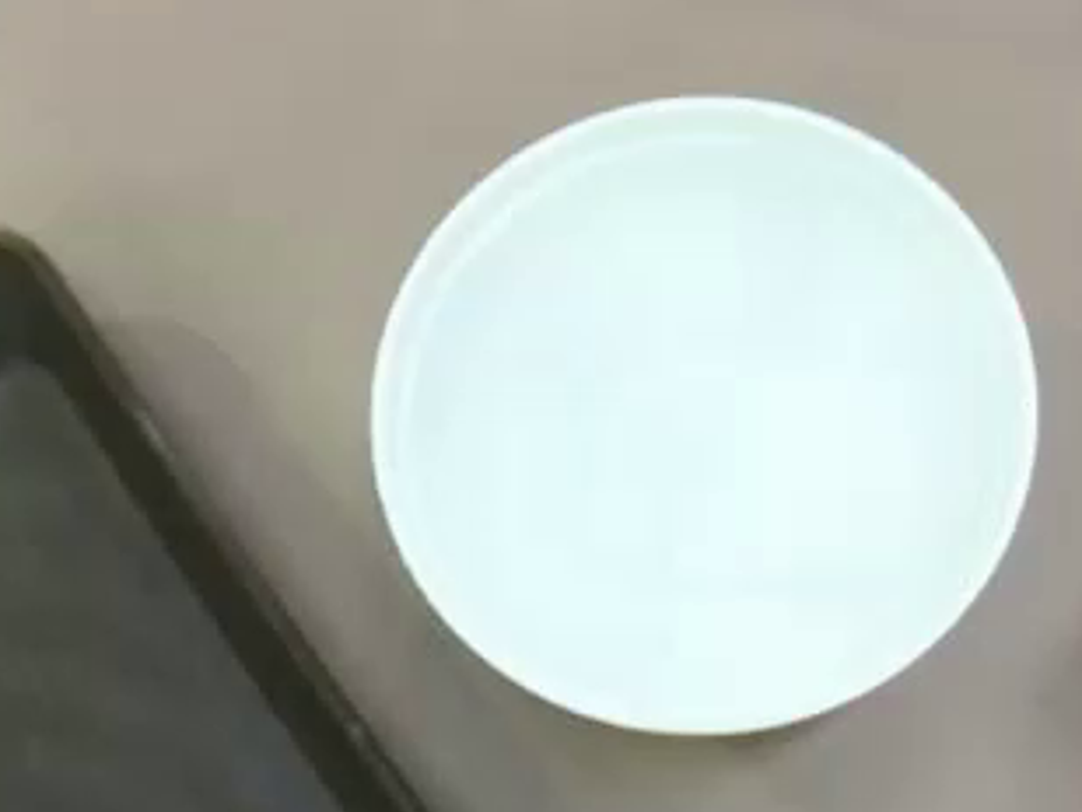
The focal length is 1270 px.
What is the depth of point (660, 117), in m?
0.216
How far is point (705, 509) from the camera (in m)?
0.205
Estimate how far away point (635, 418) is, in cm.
21.0
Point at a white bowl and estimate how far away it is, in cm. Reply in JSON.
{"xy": [709, 404], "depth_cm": 20.9}
